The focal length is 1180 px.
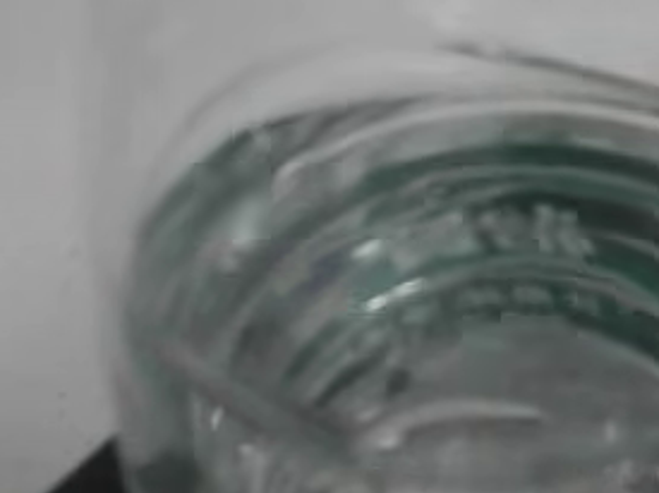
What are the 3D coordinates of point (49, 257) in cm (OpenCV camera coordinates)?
(-5.2, 0.1, 23.3)

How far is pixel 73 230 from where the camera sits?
0.239m

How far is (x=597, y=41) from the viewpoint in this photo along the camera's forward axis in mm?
285

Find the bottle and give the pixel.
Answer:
(573, 271)

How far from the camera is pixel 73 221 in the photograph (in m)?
0.241

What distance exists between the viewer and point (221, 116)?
10.38 inches

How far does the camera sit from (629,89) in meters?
0.265

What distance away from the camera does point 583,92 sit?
0.868 ft

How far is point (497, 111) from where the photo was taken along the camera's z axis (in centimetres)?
25.8

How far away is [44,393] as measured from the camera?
0.679 ft
